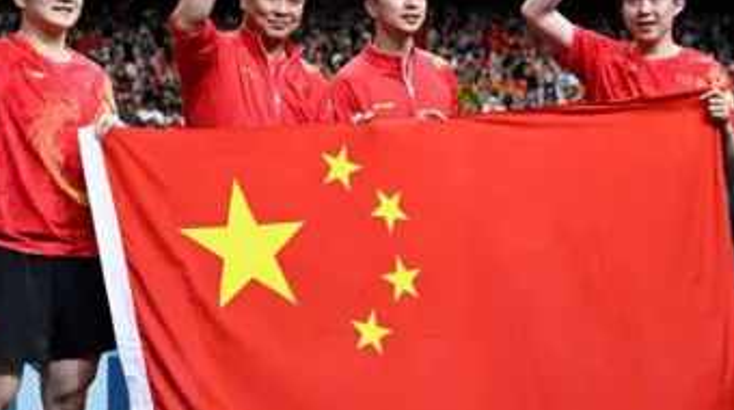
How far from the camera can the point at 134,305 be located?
3964 mm

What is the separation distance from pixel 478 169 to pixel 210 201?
0.86m

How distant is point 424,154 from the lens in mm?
4404

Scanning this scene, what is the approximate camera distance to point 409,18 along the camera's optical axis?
475 centimetres

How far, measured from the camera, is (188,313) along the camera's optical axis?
399 cm

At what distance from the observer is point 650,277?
463 centimetres

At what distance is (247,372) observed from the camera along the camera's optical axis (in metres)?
4.00

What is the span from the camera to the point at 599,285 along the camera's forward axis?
4529mm

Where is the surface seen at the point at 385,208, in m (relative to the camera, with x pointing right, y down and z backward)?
(0.05, 0.01, -4.30)

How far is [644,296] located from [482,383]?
672 millimetres

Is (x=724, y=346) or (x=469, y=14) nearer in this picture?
(x=724, y=346)

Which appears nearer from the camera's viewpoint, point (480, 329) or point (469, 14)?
point (480, 329)

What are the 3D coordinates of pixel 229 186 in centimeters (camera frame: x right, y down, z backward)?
(-40, -5, -417)

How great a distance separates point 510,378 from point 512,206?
0.54 m

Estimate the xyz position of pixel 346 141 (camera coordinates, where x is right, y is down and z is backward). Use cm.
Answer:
(-6, -19, -434)

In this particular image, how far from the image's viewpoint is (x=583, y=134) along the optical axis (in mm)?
4662

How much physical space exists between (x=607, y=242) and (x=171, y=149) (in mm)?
1408

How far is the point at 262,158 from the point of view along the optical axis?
4232 millimetres

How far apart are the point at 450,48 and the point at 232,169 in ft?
57.5

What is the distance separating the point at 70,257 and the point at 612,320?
5.48 ft

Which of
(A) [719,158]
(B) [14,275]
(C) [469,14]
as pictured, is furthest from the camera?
(C) [469,14]

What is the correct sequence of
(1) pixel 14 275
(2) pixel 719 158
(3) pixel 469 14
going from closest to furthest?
(1) pixel 14 275
(2) pixel 719 158
(3) pixel 469 14
